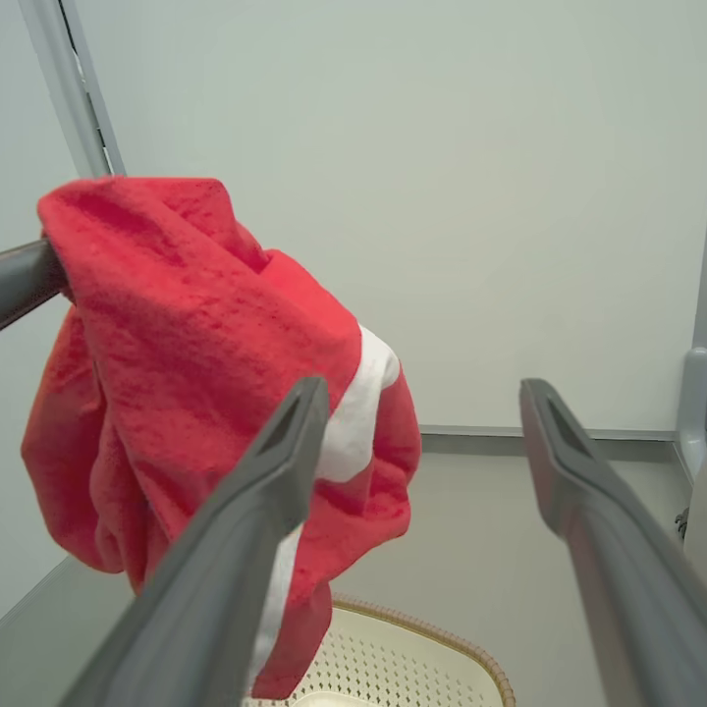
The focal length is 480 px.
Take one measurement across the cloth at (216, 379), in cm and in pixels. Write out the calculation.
Real span ≈ 14.2 cm
Edges: (78, 558), (303, 268)
Span in the image = √((303 - 78)² + (558 - 268)²) = 367 px
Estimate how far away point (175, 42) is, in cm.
74.3
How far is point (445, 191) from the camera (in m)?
0.746
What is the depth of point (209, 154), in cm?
80.9
